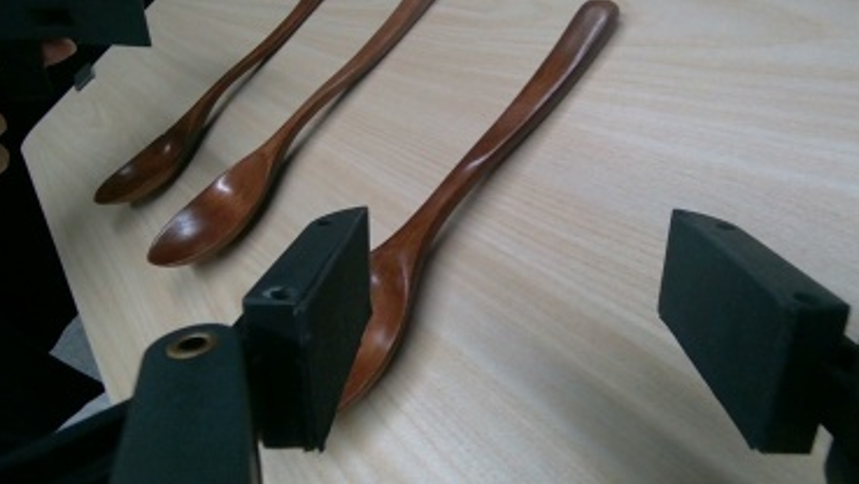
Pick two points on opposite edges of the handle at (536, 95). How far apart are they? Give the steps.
Actual size: about 10.8 cm
Opposite edges: (415, 243), (612, 4)
Size in the image = sqrt((612 - 415)^2 + (243 - 4)^2) = 310 px
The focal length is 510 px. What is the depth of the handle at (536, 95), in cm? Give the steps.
Depth = focal length * actual size / size in the image = 510 * 10.8 / 310 = 17.8 cm
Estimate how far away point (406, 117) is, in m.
0.214
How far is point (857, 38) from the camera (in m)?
0.136
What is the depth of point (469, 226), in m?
0.167
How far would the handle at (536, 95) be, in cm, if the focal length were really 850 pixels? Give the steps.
Depth = focal length * actual size / size in the image = 850 * 10.8 / 310 = 29.6 cm
